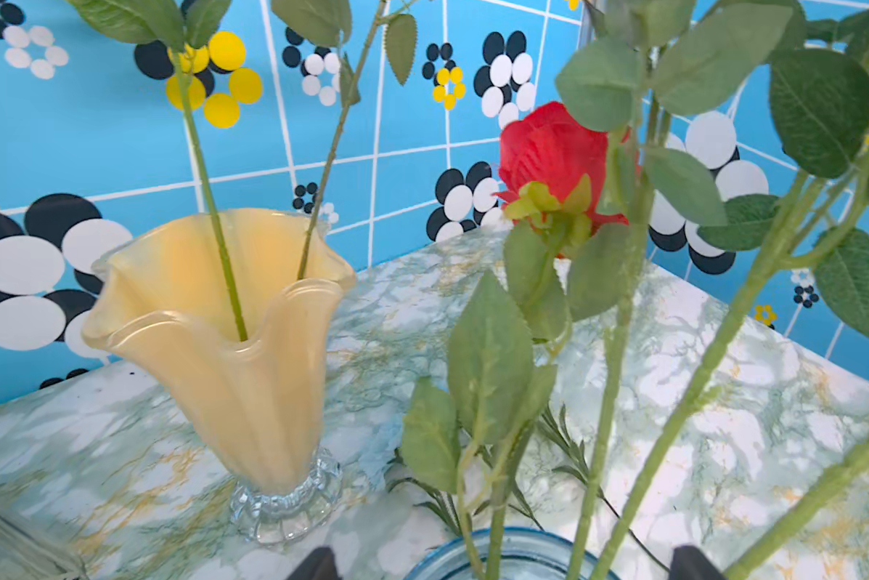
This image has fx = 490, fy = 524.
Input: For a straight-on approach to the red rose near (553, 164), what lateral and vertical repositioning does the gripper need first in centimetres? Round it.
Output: 3 cm to the right, then 4 cm up
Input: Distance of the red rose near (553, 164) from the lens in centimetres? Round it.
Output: 23 cm
